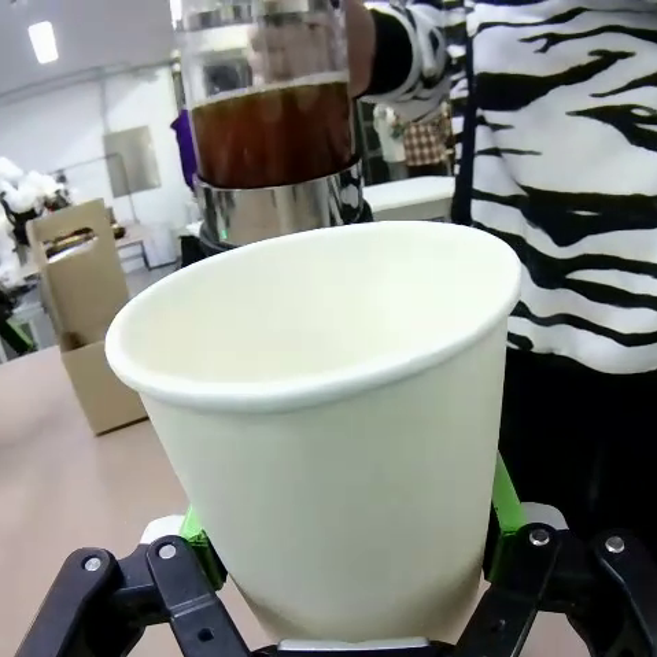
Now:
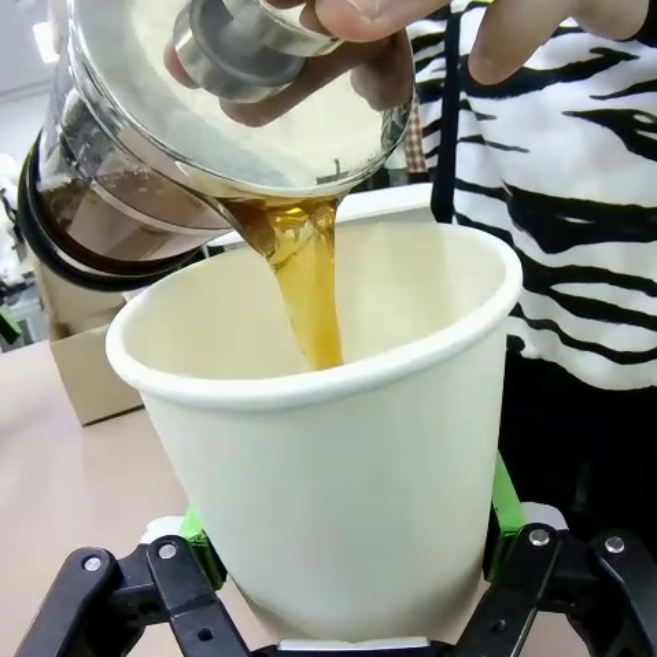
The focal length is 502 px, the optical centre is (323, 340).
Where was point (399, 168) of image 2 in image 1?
[398, 160]
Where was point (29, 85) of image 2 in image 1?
[26, 87]
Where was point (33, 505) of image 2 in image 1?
[50, 519]
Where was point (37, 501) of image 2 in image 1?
[54, 515]
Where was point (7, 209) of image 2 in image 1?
[7, 212]
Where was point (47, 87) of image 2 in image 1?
[44, 87]
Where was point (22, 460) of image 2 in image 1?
[36, 472]
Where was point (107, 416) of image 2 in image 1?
[122, 425]
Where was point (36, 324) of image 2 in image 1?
[40, 328]
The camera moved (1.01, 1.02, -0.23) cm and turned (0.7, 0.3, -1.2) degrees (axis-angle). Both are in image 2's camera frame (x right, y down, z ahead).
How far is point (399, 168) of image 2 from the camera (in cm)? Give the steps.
In image 1: (398, 160)
Lens distortion: too large to triangulate
Estimated depth: about 512.5 cm
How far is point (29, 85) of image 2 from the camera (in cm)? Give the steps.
In image 1: (26, 87)
Lens distortion: too large to triangulate
Estimated depth: about 481.3 cm
